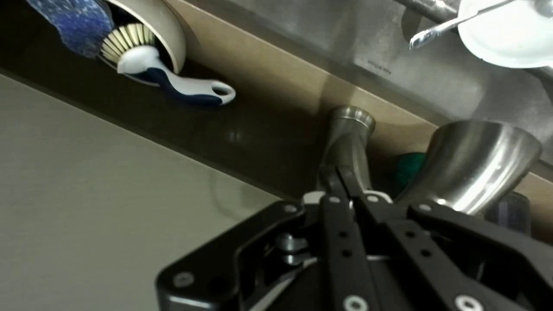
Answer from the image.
Estimate how far from the lens point 129,37 is. I need it in centimetres.
It's 34 cm away.
Estimate how far from the lens point 116,41 is. I need it in centimetres.
It's 34 cm away.
Estimate how far from the lens point 462,288 is. I need it in centimetres.
It's 7 cm away.
Estimate how far from the lens point 306,189 is. I need it in centimetres.
It's 45 cm away.
Estimate how far from the lens point 320,28 is. I need it in centimetres.
It's 34 cm away.
Estimate how far from the lens point 241,86 is. I need it in centimetres.
It's 43 cm away.
I'd like the distance from the camera to point 60,234. I need it in centimetres.
Somewhere near 37 cm.
Between point 462,288 and point 129,37, what's the distance? I need it in centimetres.
I get 37 cm.
